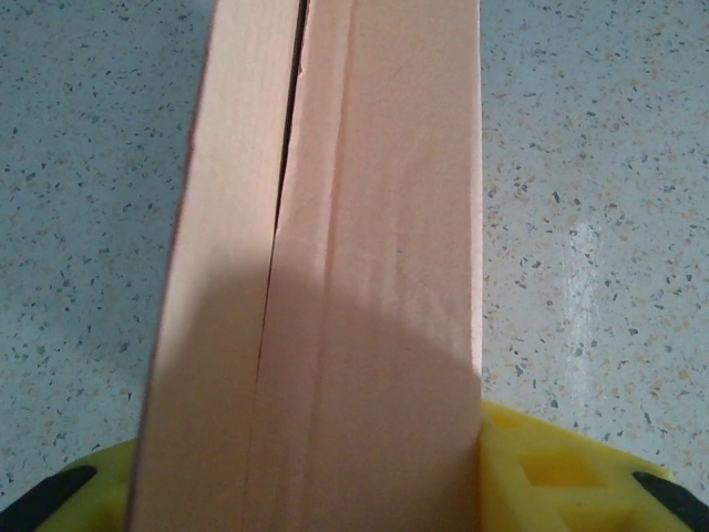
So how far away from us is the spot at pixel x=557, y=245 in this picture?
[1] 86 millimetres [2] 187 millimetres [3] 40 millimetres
2
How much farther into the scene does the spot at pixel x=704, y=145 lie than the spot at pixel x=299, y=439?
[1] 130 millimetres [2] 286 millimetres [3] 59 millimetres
1
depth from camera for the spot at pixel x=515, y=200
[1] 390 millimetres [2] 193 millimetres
2
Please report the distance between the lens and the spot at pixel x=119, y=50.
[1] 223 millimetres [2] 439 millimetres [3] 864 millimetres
1
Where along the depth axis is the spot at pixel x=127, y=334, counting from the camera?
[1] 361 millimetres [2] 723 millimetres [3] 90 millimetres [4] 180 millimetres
4
